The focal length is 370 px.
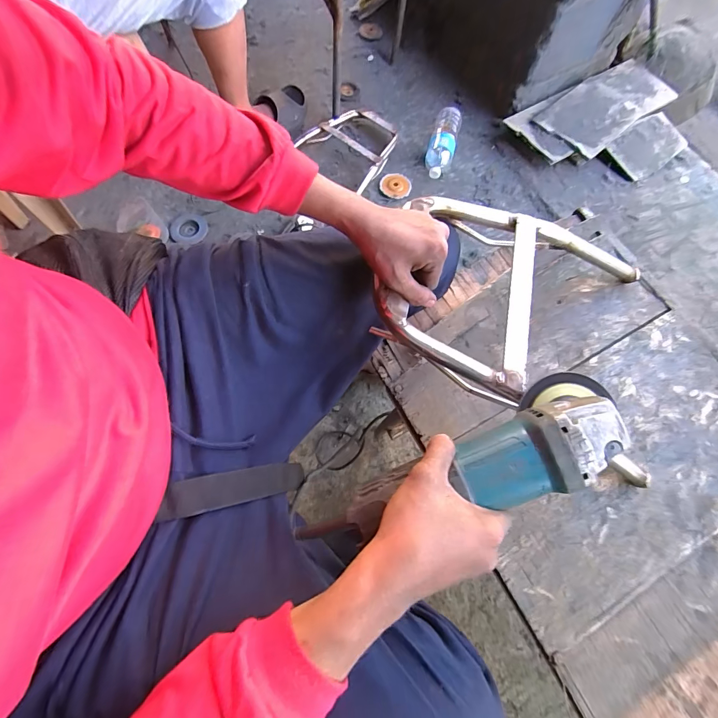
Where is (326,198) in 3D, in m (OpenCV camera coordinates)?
(-0.030, -0.149, 0.335)

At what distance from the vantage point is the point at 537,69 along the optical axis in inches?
39.19

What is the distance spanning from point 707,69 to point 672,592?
1.558m

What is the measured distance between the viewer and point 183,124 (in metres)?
0.288

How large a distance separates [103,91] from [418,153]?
3.449 feet

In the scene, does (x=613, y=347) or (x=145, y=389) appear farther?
(x=613, y=347)

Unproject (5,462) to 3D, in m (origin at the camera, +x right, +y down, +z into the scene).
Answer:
(-0.170, 0.049, 0.181)

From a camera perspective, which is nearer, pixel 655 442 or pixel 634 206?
pixel 655 442

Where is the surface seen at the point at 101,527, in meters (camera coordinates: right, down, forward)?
(-0.164, 0.106, 0.240)

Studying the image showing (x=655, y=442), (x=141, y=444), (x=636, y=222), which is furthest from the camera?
(x=636, y=222)

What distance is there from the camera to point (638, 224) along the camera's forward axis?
101.8 cm

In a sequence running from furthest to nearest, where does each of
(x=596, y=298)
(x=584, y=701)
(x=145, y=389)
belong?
(x=596, y=298) → (x=584, y=701) → (x=145, y=389)

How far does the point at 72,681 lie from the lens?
28.4 centimetres

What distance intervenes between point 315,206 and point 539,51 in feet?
3.459

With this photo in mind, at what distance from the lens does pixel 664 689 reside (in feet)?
1.281

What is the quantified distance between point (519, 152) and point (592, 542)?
3.592ft

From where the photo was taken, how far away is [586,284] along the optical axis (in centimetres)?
54.4

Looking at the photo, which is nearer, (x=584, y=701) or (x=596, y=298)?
(x=584, y=701)

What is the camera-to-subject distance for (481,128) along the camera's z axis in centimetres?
115.4

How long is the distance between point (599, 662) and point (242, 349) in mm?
496

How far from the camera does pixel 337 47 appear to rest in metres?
0.932

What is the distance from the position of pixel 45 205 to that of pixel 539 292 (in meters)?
1.020

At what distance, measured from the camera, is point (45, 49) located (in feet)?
0.693
